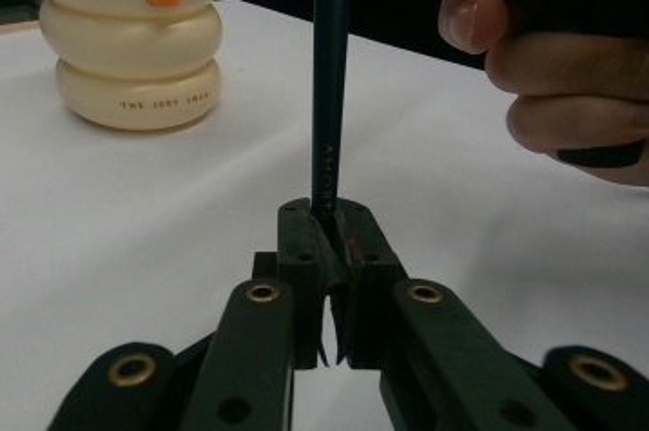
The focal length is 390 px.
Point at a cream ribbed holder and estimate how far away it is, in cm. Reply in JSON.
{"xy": [135, 44], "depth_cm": 20.2}
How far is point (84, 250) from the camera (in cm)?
16.4
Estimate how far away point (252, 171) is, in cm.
22.5
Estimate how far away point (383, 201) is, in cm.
21.6
